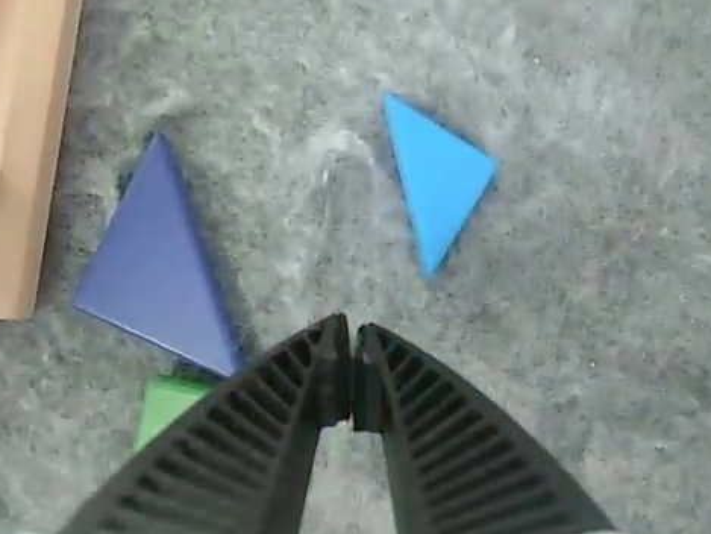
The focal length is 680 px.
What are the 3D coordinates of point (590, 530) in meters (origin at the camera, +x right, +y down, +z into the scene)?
(0.028, 0.031, 0.081)

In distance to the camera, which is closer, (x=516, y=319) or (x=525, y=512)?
(x=525, y=512)

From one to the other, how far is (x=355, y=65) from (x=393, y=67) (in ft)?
0.033

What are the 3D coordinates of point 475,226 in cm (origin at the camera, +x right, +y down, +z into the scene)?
(3.2, -1.1, 18.0)

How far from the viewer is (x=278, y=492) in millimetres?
93

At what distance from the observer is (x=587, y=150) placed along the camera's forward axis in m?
0.179

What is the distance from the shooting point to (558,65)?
180mm

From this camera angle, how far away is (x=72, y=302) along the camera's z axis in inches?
7.19

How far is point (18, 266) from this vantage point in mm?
175

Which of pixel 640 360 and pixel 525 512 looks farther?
pixel 640 360

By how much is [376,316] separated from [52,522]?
9.6 centimetres

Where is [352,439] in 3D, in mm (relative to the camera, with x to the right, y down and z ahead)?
(-1, 44, 179)

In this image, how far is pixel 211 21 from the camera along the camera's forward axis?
0.600 ft

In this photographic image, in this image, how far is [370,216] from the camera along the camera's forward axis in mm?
180

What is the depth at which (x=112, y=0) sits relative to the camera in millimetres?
184

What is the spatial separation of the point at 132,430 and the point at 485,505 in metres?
0.120

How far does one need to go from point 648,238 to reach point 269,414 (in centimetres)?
12.1

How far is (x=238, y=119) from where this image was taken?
18.2 centimetres

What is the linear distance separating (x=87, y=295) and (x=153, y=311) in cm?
1.7

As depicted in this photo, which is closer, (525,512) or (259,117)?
(525,512)

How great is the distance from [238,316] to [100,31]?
3.30 inches
